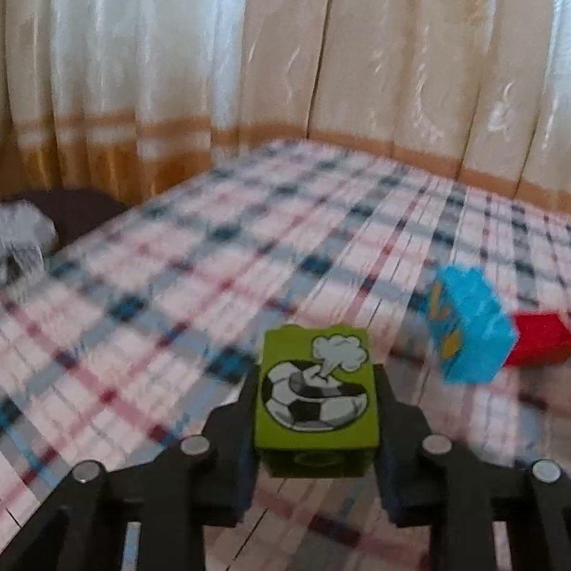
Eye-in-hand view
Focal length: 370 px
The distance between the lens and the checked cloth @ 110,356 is 0.178 meters.
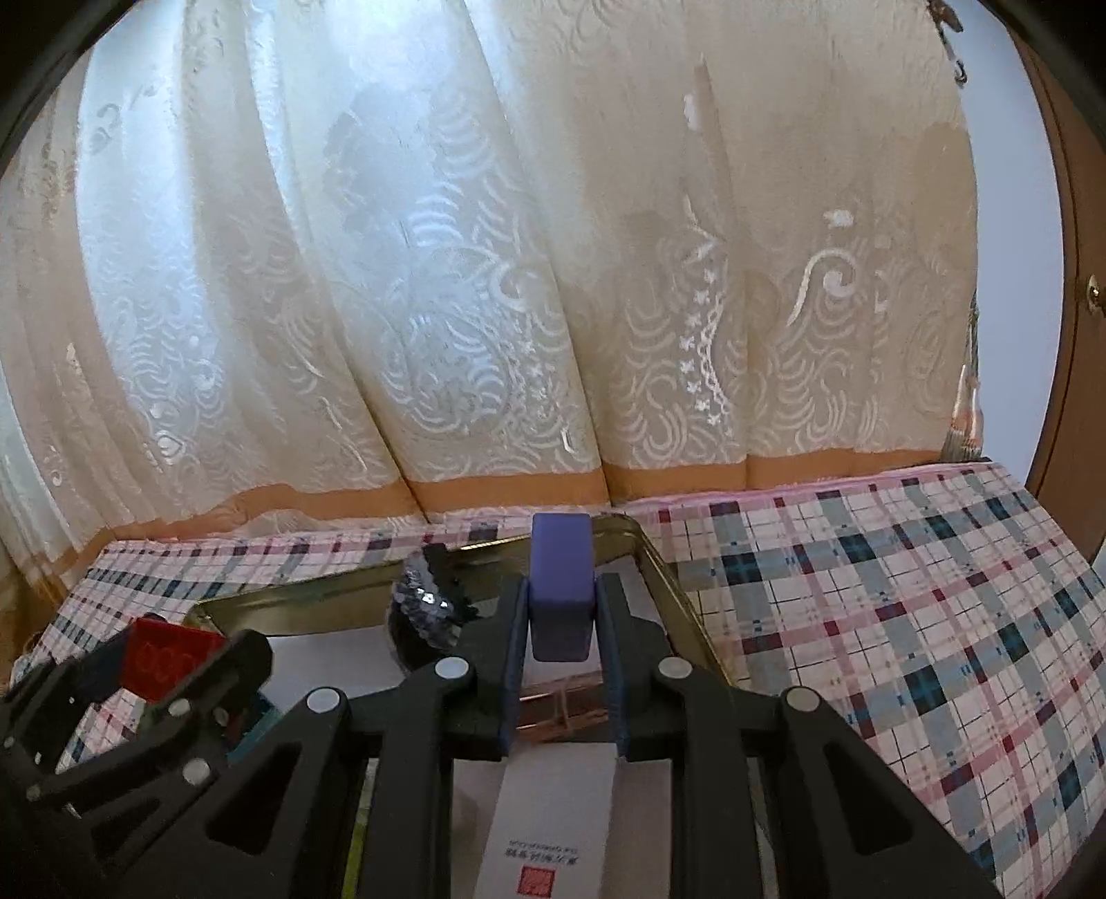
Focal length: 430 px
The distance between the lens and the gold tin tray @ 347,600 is 0.213 meters.
